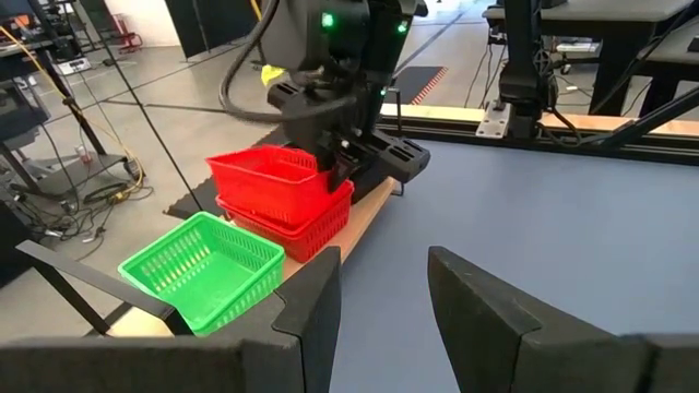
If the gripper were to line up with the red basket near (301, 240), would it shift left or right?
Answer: Left
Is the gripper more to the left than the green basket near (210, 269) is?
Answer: No
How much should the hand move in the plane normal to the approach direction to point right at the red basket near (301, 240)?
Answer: 68 mm to the left; 125 mm down
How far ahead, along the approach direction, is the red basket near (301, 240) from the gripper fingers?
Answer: 264 mm
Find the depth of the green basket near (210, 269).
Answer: 427 mm
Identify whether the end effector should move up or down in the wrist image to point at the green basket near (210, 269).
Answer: Down
